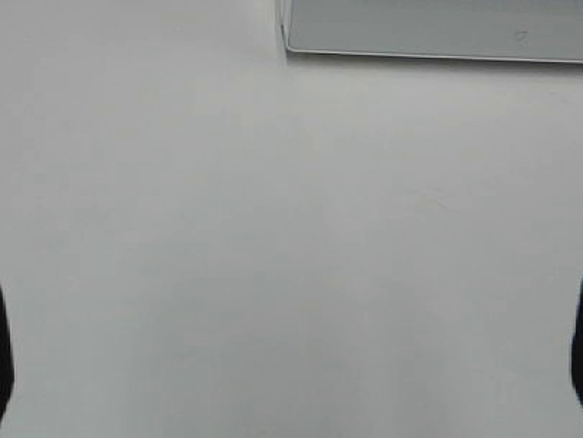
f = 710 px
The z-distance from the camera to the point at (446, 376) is 39 centimeters.
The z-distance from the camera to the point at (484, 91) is 52 centimeters.
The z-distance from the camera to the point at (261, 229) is 43 centimeters.
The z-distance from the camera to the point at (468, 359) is 39 centimeters.
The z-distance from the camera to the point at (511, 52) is 51 centimeters.
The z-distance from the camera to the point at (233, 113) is 49 centimeters.
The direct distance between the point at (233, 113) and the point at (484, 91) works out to 19 centimeters.
